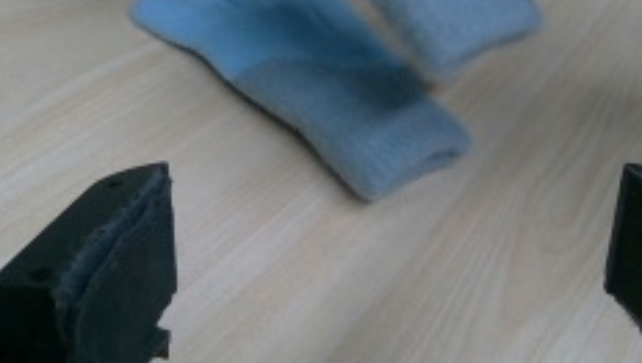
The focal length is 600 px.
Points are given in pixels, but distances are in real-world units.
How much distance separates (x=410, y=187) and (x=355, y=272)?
0.04m

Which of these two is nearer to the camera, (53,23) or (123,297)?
(123,297)

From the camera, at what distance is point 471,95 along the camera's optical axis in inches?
10.06

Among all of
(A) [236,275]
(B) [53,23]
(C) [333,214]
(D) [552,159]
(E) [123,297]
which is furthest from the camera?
(D) [552,159]

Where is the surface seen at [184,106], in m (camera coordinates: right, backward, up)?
(-0.047, -0.208, 0.026)

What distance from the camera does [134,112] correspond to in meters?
0.20

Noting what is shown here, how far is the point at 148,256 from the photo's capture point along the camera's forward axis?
86mm

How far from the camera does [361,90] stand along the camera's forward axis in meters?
0.21

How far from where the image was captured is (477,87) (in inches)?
10.25

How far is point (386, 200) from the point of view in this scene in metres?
0.20

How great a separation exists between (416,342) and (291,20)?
0.14 metres

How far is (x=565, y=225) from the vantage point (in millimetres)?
220

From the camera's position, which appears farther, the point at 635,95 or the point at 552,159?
the point at 635,95

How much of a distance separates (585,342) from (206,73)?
15.8 cm

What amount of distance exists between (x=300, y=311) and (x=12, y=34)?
138 mm

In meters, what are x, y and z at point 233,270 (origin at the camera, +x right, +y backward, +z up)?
(-0.025, -0.174, -0.025)

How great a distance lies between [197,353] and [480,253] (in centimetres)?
9.8

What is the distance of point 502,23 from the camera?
0.18 metres

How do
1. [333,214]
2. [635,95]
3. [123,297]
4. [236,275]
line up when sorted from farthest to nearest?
[635,95] → [333,214] → [236,275] → [123,297]

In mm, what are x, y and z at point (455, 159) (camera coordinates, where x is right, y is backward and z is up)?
(50, -222, 8)

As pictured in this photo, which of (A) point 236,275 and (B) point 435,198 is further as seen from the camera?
(B) point 435,198

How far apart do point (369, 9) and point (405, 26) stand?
0.11 meters

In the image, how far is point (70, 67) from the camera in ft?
0.68
